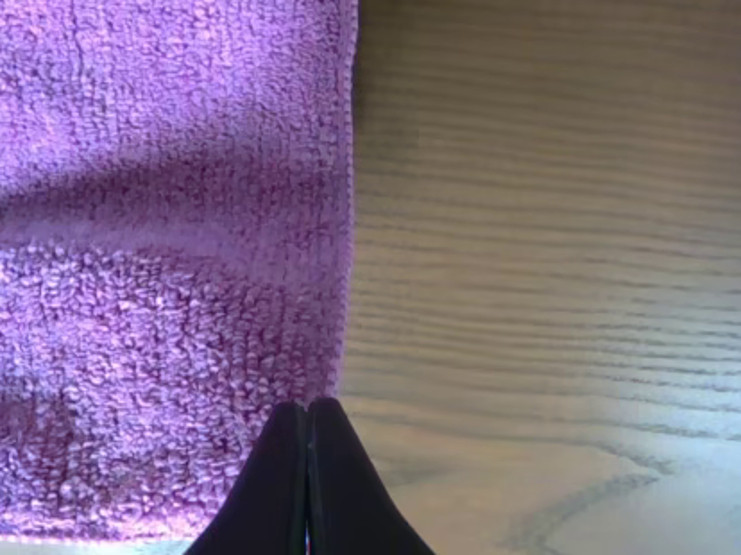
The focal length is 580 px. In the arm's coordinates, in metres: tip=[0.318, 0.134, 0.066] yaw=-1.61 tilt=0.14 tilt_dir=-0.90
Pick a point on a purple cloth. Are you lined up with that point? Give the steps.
Purple cloth: pixel (43, 126)
Where the gripper would land: (276, 296)
Error right in the image ≈ -0.056 m
Error up in the image ≈ 0.042 m
Image right, in the arm's axes = (cos(yaw), sin(yaw)) = (cos(-1.61), sin(-1.61)) = (-0.039, -0.999)
Image up, in the arm's axes = (-sin(yaw), cos(yaw)) = (0.999, -0.039)
Move = error right · image right + error up · image up = -0.056 · (-0.039, -0.999) + 0.042 · (0.999, -0.039) = (0.044, 0.054) m
Target = tip + move = (0.318, 0.134) + (0.044, 0.054) = (0.362, 0.188) m
Length of the move = √(0.044² + 0.054²) = 0.070 m
Lined up (within 0.02 m)? 0.070 ≥ 0.02, so no
